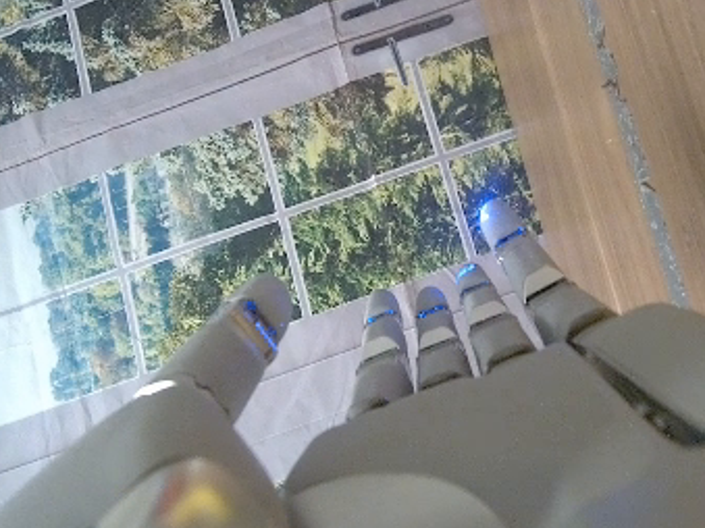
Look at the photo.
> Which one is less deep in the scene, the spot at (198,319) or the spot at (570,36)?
spot at (570,36)
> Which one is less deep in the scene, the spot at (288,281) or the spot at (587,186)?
spot at (587,186)
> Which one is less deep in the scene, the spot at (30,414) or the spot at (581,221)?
spot at (581,221)
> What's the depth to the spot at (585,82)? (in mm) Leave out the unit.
291
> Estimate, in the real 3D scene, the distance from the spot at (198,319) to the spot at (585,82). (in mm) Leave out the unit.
460
